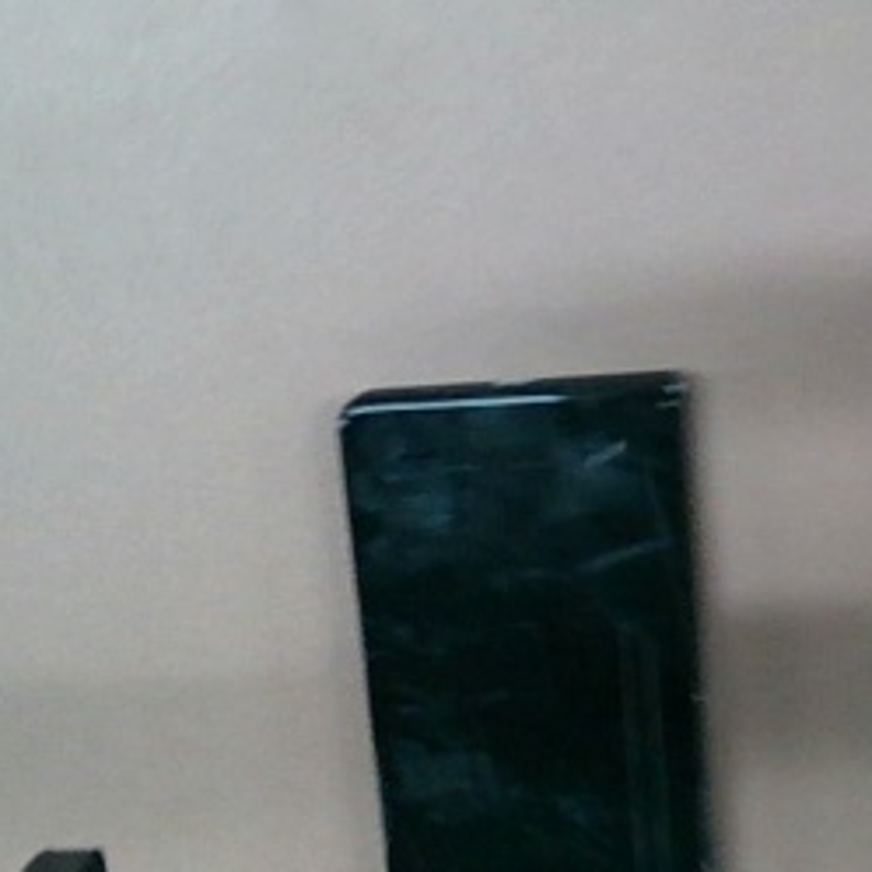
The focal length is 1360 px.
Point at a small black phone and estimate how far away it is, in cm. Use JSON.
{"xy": [516, 509], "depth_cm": 27.7}
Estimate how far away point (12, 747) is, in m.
0.308
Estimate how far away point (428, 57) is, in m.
0.271
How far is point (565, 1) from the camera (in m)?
0.268
